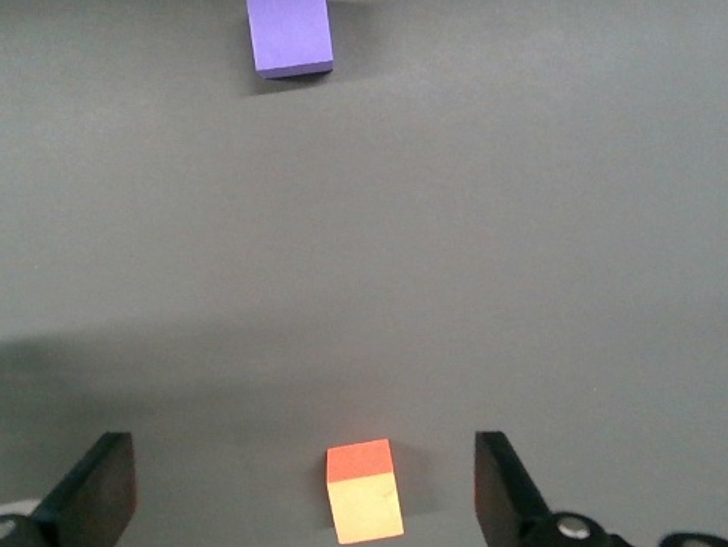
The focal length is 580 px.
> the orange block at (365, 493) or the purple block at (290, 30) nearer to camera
the purple block
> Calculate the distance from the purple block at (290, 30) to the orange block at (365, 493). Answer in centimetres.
39.9 centimetres
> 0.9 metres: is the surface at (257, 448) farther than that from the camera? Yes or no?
no
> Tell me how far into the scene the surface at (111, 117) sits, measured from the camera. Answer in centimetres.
50.3 centimetres
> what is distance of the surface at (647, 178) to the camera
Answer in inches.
21.2 inches
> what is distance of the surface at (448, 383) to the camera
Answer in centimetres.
57.1 centimetres
